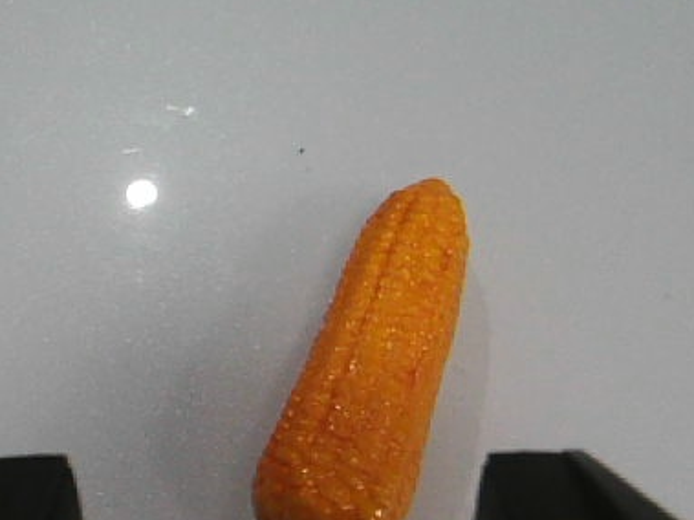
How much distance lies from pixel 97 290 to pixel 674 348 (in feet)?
0.672

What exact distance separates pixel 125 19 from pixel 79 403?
0.558 feet

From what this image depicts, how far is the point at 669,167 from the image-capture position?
354 millimetres

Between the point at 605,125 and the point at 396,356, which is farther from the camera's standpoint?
the point at 605,125

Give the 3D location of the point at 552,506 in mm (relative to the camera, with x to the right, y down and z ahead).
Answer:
(22, 27, 101)

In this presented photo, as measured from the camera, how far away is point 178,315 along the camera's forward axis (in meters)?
0.325

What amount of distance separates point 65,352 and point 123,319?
0.079 ft

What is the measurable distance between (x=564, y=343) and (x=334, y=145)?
114mm

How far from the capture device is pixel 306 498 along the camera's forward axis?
0.253 metres

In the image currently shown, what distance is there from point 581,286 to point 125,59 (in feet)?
0.666

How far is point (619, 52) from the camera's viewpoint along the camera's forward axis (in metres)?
0.377

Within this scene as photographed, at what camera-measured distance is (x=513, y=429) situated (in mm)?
310

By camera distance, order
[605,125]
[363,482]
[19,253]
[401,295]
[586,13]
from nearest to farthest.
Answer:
1. [363,482]
2. [401,295]
3. [19,253]
4. [605,125]
5. [586,13]

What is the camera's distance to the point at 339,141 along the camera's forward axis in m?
0.358

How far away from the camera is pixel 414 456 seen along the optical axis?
270 mm

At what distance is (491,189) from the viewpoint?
13.76 inches

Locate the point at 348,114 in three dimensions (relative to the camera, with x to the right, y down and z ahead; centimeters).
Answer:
(0.1, -5.8, 36.3)

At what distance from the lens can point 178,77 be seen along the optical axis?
1.214 ft

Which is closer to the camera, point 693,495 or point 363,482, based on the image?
point 363,482

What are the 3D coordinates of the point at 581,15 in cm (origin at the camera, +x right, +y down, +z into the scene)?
(9.5, -10.0, 38.5)

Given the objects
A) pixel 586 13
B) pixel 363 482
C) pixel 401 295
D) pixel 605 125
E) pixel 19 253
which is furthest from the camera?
pixel 586 13

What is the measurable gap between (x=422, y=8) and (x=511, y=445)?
0.612 ft

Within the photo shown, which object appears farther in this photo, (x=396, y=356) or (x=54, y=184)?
(x=54, y=184)
